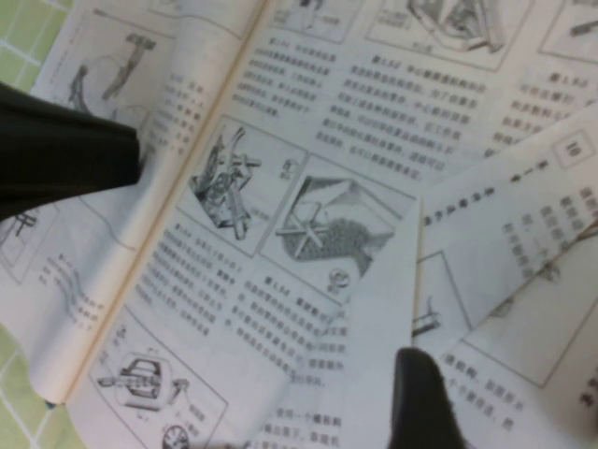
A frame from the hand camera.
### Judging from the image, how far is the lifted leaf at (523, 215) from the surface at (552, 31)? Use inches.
2.2

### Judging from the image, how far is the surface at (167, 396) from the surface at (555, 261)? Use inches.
5.6

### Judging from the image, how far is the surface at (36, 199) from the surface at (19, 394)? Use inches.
4.7

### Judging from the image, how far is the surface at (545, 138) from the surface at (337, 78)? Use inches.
3.1

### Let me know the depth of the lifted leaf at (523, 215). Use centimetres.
15.5

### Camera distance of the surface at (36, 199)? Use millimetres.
227

